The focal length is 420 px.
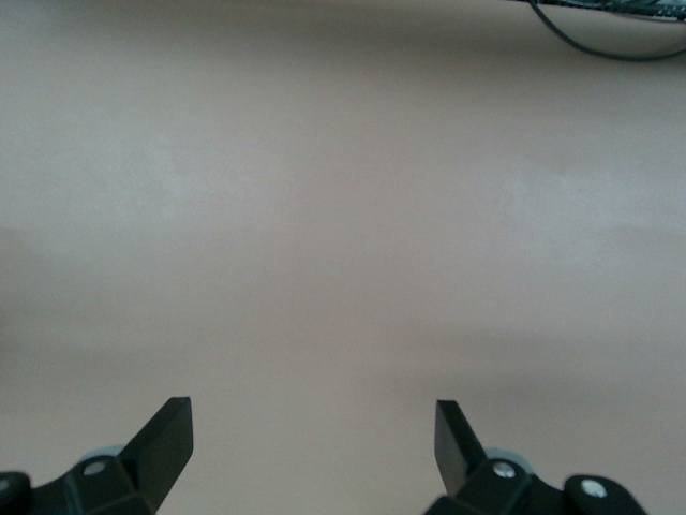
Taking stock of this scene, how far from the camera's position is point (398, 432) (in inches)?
22.98

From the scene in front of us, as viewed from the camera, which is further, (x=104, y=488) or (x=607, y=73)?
(x=607, y=73)

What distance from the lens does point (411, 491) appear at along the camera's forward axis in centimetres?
58.8

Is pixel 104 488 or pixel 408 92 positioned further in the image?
pixel 408 92

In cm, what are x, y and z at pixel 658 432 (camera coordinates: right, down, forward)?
(45.1, 25.0, 59.2)

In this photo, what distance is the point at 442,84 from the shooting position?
564mm

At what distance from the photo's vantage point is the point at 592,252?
1.901ft

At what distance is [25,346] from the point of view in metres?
0.566

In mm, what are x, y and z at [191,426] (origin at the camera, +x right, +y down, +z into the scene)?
(-59, 63, 156)

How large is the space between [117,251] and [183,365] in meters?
0.180

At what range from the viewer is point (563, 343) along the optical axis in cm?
58.4

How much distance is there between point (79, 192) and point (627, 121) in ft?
2.496

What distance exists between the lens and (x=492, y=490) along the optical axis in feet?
0.319

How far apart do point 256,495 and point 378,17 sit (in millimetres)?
683

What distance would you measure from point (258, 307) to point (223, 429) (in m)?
0.180

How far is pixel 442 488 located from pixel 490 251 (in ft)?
1.129

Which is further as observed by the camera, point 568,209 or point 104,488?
point 568,209

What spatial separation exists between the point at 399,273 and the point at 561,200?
0.814 feet

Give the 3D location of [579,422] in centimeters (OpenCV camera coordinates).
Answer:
(33.5, 23.4, 58.9)

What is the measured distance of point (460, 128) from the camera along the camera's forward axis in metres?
0.567

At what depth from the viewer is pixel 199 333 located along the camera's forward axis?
57.1 cm
